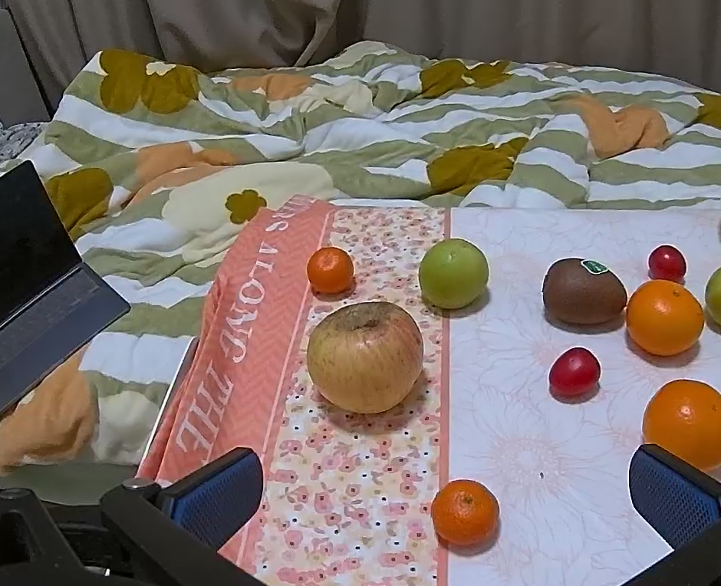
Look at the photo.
Query: For this image, determine the depth of the spot at pixel (310, 406). I need it in cm. Digits only.
Result: 37.1
Query: Find the distance between the spot at pixel (63, 403) and the camera. I need it in cm. Digits only.
Result: 66.9
Query: Report the depth value at the spot at pixel (592, 269). I need it in cm. Digits only.
Result: 38.6
